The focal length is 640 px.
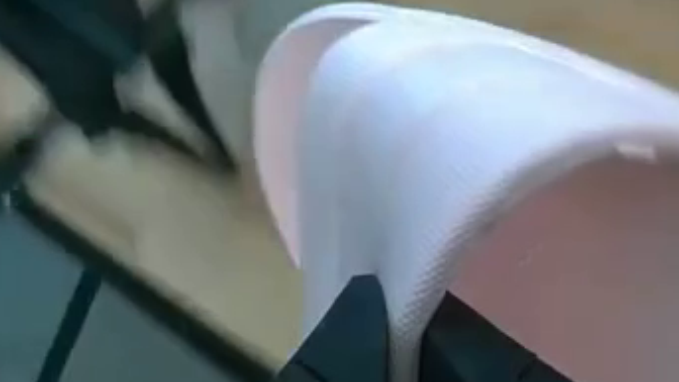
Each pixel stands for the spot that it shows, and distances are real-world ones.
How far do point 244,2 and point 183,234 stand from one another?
0.150 meters

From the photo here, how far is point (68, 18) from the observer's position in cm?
28.9

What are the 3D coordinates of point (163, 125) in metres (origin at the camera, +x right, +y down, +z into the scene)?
(-0.090, -0.033, 0.331)

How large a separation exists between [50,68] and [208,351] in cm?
17.7

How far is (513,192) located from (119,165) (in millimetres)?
393

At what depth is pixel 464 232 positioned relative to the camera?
83 millimetres

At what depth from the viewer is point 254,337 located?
0.363 meters

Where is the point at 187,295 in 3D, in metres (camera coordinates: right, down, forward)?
(-0.092, 0.063, 0.392)

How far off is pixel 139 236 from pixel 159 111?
0.112 m

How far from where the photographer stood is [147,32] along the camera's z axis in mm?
312

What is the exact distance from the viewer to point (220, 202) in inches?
15.40

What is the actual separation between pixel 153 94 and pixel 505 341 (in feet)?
0.969

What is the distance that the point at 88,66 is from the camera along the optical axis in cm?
30.2

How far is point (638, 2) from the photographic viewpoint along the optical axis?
296 mm

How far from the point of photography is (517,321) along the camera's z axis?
14.0cm

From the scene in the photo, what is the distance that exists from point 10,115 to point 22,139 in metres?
0.218

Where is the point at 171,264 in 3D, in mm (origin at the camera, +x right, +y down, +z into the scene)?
(-104, 45, 402)

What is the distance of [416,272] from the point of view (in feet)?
0.284
